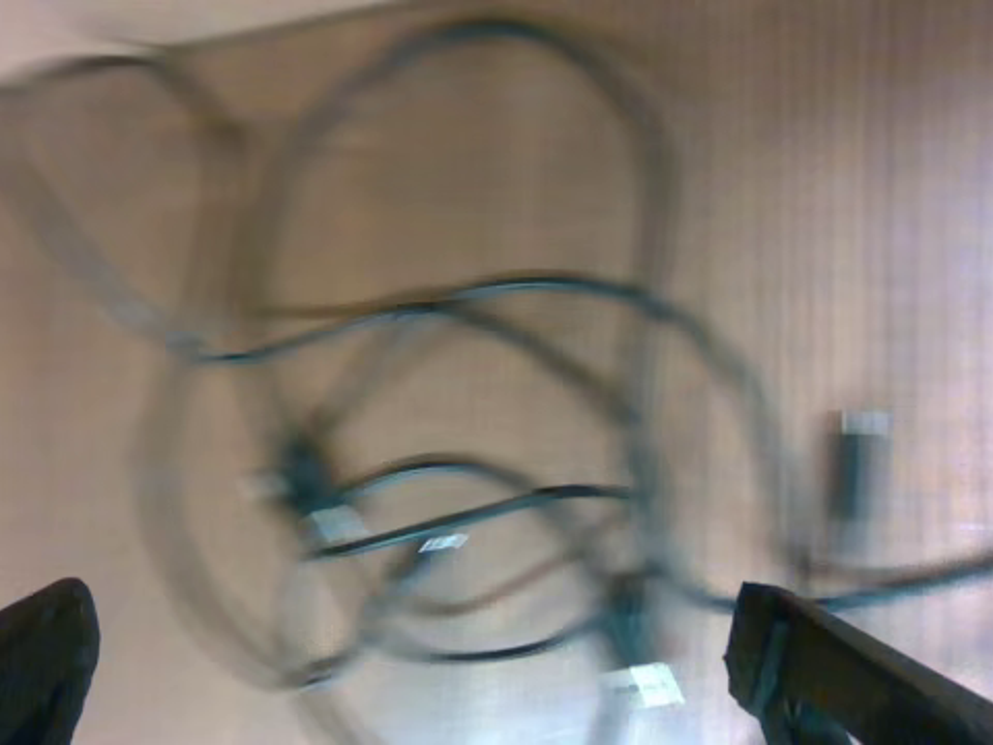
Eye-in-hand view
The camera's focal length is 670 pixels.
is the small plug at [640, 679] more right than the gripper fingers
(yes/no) Yes
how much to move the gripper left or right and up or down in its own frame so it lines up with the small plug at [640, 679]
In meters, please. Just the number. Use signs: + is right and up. [0.070, -0.112]
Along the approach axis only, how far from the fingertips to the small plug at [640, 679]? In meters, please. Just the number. 0.085
